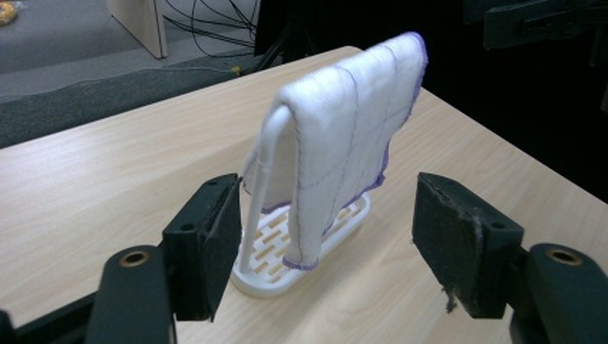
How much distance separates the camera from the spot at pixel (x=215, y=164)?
The spot at pixel (x=215, y=164) sits about 360 millimeters away.

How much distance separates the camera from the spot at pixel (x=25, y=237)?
The spot at pixel (x=25, y=237) sits about 263 millimeters away.

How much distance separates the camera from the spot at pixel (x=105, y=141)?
The spot at pixel (x=105, y=141) sits about 349 millimeters away.

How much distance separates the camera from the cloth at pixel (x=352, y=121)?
The cloth at pixel (x=352, y=121) sits about 167 millimeters away.

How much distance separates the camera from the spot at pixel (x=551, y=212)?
The spot at pixel (x=551, y=212) sits about 420 millimeters away.

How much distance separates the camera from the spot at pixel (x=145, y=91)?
The spot at pixel (x=145, y=91) sits about 1376 millimeters away.

